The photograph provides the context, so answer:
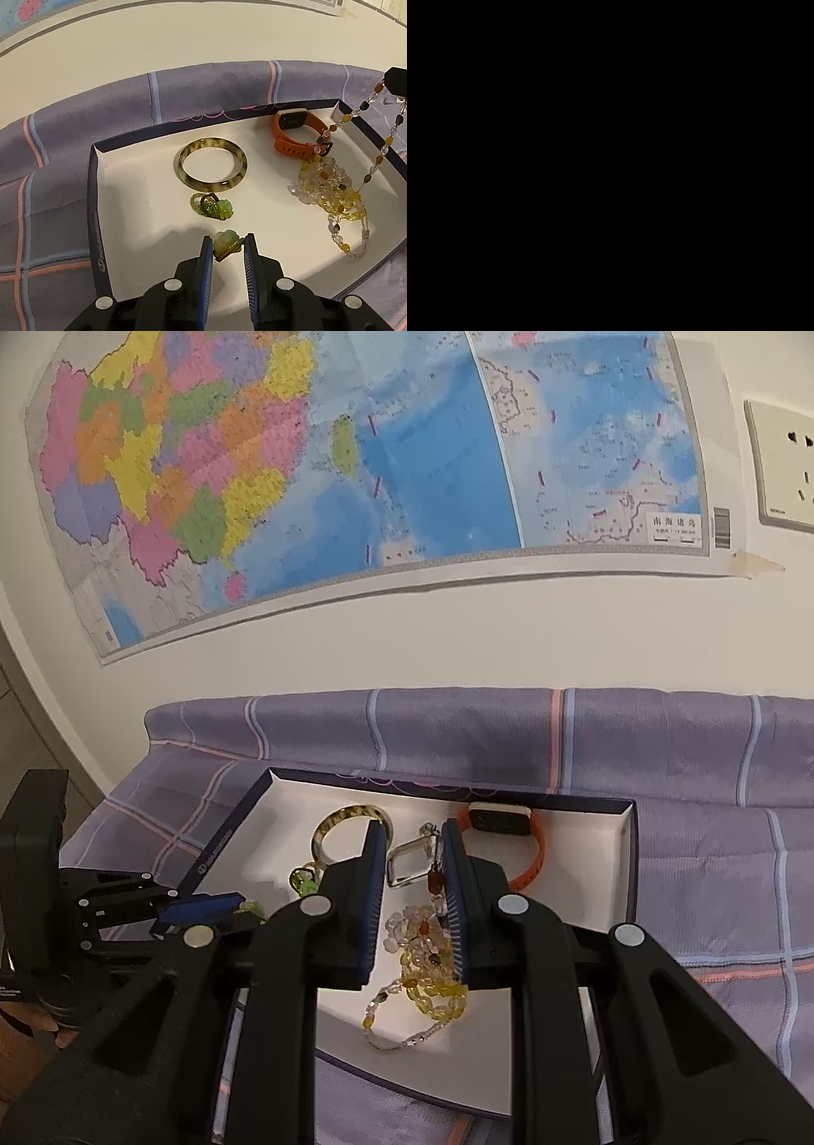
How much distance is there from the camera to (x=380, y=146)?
20.3 cm

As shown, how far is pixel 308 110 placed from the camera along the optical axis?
9.72 inches

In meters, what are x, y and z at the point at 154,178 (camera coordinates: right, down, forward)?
(-0.044, 0.011, 0.197)

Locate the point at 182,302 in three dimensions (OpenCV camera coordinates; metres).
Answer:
(-0.009, 0.049, 0.070)

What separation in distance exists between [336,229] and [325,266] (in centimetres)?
3.7

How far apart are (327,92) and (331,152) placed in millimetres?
184

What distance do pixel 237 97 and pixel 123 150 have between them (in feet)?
0.565

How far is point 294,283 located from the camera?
70mm

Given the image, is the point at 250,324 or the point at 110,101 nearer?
the point at 250,324

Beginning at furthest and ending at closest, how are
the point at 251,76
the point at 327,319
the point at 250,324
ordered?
the point at 251,76 > the point at 250,324 > the point at 327,319

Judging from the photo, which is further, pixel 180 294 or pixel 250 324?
pixel 250 324

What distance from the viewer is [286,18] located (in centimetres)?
25.7

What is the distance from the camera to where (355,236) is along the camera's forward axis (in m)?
0.152

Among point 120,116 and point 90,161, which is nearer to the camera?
point 90,161

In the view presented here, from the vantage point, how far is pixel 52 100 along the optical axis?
0.232 m

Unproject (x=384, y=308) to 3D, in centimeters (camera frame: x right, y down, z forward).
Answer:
(14.1, 11.1, 10.4)

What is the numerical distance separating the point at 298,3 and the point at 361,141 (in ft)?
0.709

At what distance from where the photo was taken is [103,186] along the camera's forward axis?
18.8cm

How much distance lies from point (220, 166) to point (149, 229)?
0.085 m

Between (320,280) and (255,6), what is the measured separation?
31.4cm

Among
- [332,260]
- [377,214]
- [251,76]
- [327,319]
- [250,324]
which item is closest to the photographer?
[327,319]

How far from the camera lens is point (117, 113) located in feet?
0.839

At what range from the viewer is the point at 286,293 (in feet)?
0.216
